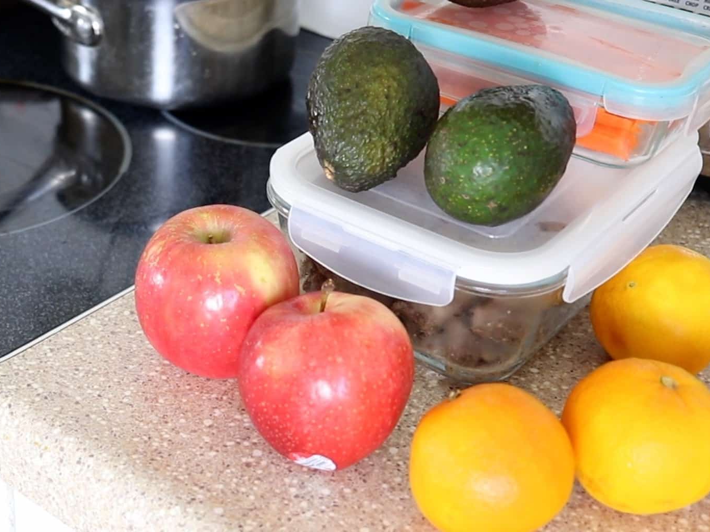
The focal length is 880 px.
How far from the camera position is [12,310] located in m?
0.68

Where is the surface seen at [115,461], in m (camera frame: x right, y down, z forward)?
(-0.14, 0.11, 0.50)

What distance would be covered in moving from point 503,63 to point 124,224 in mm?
402

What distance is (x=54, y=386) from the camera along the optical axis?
0.55 m

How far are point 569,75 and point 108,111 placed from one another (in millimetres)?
623

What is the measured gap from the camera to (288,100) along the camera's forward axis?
1077 mm

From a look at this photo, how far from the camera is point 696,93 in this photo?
0.59 m

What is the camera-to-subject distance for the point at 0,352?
62 centimetres

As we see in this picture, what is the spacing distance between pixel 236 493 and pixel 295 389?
7 cm

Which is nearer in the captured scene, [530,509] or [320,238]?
[530,509]

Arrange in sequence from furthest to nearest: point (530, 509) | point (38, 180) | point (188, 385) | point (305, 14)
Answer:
point (305, 14), point (38, 180), point (188, 385), point (530, 509)

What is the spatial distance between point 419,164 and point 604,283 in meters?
0.15

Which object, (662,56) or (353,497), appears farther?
(662,56)

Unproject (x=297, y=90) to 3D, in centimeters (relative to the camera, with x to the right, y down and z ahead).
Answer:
(-7, -22, 110)

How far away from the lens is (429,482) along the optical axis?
45cm

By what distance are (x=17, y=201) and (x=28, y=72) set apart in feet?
1.04

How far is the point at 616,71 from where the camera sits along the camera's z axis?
0.59 m

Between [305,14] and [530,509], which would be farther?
[305,14]

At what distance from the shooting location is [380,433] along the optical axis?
1.62 feet

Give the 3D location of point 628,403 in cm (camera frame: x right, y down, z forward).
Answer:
(14, 7, 47)

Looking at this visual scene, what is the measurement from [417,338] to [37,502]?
261 millimetres

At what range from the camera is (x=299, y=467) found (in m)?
0.51

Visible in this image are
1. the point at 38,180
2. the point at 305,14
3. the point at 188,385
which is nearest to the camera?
the point at 188,385
